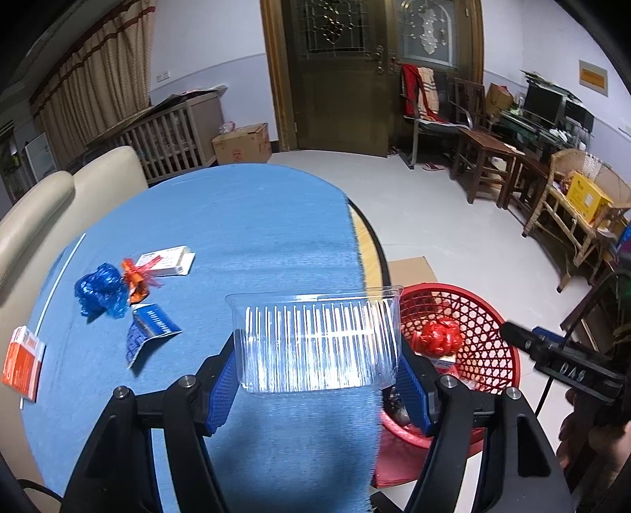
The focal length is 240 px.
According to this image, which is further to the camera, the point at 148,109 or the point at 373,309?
the point at 148,109

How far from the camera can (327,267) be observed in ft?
1.033

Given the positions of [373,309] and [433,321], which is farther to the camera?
[433,321]

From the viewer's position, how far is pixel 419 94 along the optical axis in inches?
66.00

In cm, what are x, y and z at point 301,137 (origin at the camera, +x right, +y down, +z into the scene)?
(-13.6, -141.4, 228.5)

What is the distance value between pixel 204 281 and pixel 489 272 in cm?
131.4

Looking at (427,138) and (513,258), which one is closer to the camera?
(513,258)

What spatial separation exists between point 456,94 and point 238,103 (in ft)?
7.250

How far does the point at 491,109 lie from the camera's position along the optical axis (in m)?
1.552

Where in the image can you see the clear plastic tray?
(316, 341)

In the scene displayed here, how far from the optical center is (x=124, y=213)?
52.5cm

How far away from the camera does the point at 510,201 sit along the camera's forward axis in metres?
1.505

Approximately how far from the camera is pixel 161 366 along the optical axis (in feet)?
0.745

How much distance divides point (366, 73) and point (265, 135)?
45.02 inches

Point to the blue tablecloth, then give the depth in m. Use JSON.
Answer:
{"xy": [245, 237], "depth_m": 0.375}

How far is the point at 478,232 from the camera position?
1.276 meters

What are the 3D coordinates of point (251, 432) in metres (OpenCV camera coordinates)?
(-0.057, 0.147, 0.182)

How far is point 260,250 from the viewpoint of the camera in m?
0.350

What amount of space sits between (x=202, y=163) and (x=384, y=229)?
5.304 feet
